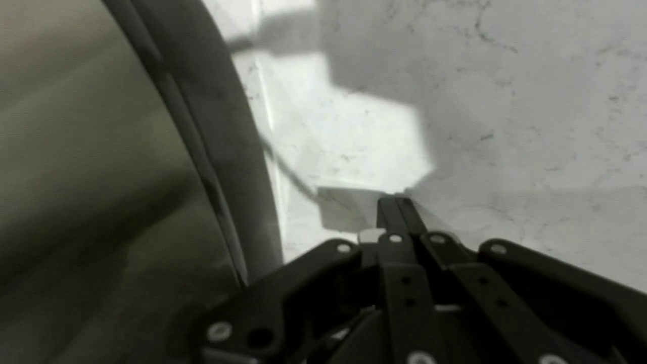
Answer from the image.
What's the camera's distance to the spot at pixel (162, 163)?
Approximately 108 millimeters.
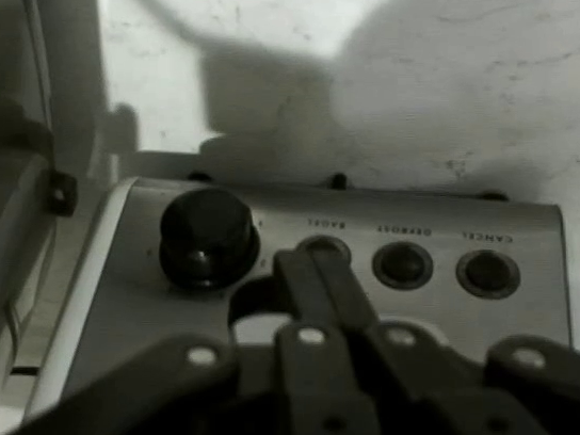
What's the camera's distance to the spot at pixel (533, 48)?
Approximately 225 millimeters.
